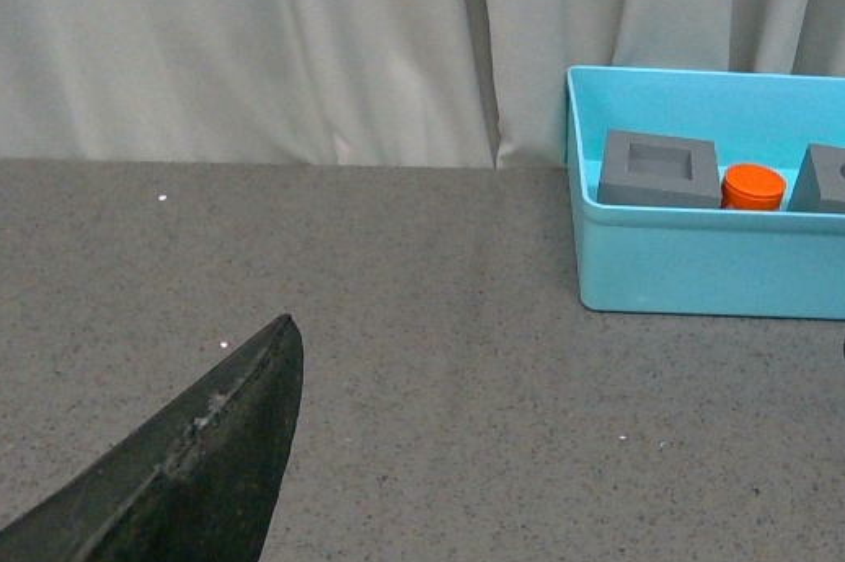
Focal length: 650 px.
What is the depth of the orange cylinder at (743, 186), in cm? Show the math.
Real size ≈ 4.9 cm
Edges: (721, 186), (785, 186)
Size in pixels = 785 − 721 = 64 px
Distance from the camera = focal length × real size / size in pixels = 650 × 4.9 / 64 = 49.8 cm
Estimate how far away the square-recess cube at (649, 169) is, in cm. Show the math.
Real size ≈ 8.9 cm
Edges: (602, 166), (718, 174)
Size in pixels = √((718 − 602)² + (174 − 166)²) = 116 px
Distance from the camera = focal length × real size / size in pixels = 650 × 8.9 / 116 = 49.9 cm
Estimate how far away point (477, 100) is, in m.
0.615
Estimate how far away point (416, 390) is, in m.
0.425
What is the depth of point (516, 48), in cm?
57.2
